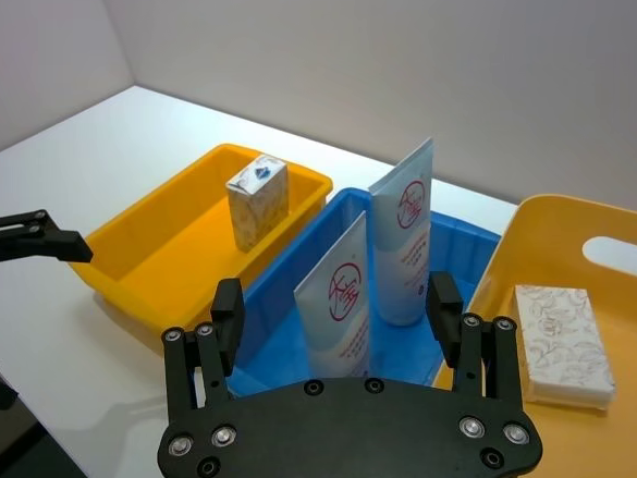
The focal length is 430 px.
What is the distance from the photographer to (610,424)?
0.33 meters

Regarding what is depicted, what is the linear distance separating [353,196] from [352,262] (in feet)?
0.69

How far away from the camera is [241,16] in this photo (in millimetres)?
574

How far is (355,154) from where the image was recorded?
63.3 centimetres

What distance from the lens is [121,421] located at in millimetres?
370

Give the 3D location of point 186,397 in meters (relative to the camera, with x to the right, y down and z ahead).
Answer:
(-0.041, 0.050, 0.133)

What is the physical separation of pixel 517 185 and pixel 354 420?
18.49 inches

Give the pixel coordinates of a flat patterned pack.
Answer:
(563, 343)

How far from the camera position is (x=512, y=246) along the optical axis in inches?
14.84

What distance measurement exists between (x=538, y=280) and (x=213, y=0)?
538 mm

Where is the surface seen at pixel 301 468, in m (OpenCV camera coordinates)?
(-0.004, 0.055, 0.100)

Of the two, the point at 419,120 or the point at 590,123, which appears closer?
the point at 590,123

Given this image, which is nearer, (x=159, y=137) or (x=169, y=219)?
(x=169, y=219)

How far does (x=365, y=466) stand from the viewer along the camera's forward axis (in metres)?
0.10

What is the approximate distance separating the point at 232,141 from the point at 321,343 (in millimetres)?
492

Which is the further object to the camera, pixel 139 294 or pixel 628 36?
pixel 139 294

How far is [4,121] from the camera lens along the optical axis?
721 mm

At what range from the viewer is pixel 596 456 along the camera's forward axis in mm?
315
